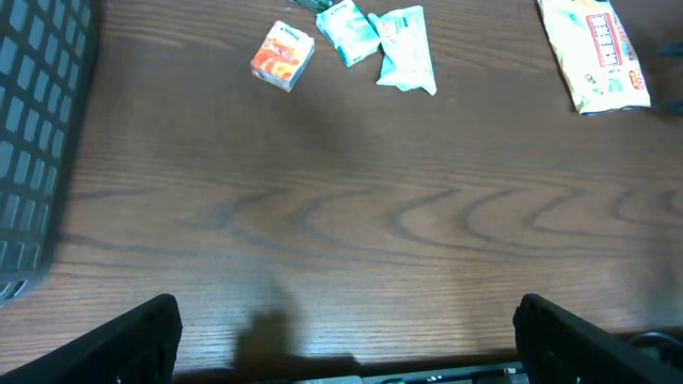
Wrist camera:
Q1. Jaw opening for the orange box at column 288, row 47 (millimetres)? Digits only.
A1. 55

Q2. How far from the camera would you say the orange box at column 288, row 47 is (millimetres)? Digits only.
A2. 421

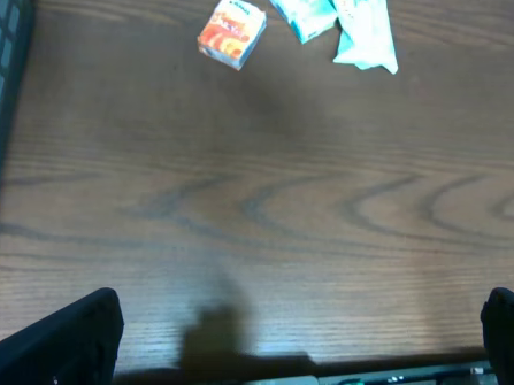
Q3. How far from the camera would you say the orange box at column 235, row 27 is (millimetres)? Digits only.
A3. 418

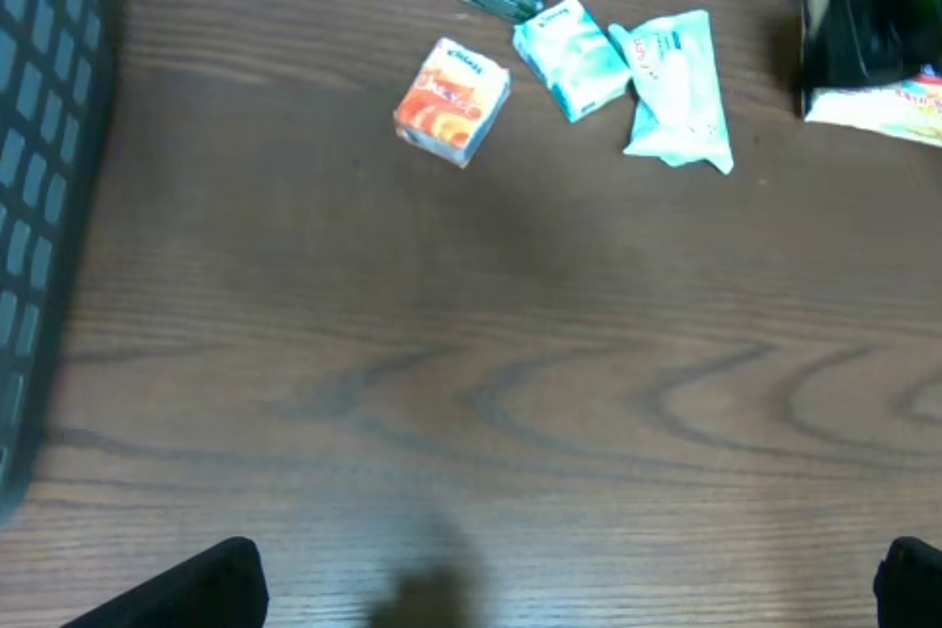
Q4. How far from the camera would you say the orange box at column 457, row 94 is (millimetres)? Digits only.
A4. 418

